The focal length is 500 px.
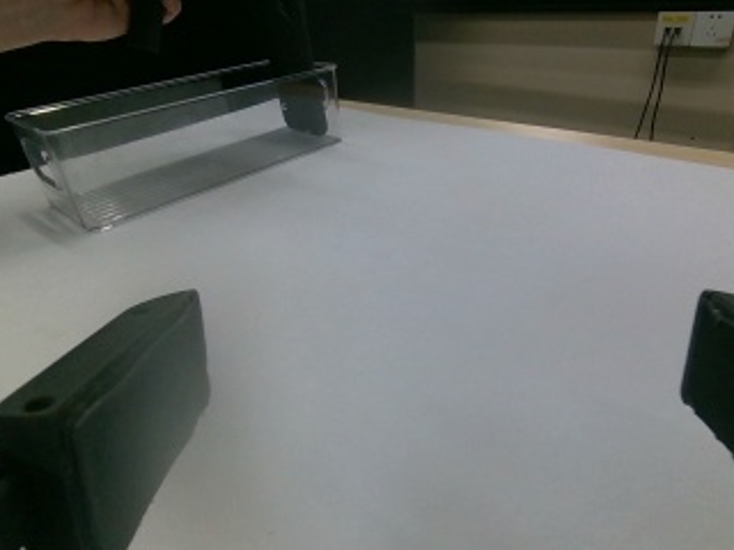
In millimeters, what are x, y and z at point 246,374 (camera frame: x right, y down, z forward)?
(-53, 44, 225)

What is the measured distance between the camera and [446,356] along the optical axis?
0.220 metres

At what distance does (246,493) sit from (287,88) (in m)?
0.366

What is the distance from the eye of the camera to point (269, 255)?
31.6 centimetres

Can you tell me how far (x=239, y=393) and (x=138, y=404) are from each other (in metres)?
0.152

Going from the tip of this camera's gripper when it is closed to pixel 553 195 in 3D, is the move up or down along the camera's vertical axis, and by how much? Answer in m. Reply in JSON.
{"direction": "up", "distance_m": 0.065}

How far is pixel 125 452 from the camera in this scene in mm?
65

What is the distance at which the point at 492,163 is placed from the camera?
0.417 meters

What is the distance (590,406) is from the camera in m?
0.186

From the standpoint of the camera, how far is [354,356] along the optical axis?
0.227 m

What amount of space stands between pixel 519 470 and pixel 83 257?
306mm

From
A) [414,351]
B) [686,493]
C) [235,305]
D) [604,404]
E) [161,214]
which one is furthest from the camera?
[161,214]

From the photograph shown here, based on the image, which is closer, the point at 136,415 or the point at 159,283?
the point at 136,415

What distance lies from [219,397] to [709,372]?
0.184 m

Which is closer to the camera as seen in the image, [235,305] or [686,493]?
[686,493]

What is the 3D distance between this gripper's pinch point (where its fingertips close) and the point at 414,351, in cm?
11.6

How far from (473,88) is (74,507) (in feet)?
5.957

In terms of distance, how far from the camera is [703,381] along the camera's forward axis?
8.4 centimetres

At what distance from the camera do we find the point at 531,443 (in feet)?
0.575

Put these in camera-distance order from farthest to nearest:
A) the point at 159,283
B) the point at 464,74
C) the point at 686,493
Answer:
1. the point at 464,74
2. the point at 159,283
3. the point at 686,493

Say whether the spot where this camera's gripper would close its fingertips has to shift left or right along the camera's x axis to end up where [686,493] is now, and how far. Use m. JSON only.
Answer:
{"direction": "right", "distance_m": 0.086}

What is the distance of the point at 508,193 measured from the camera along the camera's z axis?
14.23 inches

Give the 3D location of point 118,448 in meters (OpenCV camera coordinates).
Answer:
(-0.031, 0.022, 0.064)

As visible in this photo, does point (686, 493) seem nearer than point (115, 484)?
No

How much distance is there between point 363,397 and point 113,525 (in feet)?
0.479

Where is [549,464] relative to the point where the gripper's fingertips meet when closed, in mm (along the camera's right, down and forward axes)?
(47, 57, 56)

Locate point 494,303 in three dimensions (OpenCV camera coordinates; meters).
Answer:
(0.065, 0.015, 0.249)
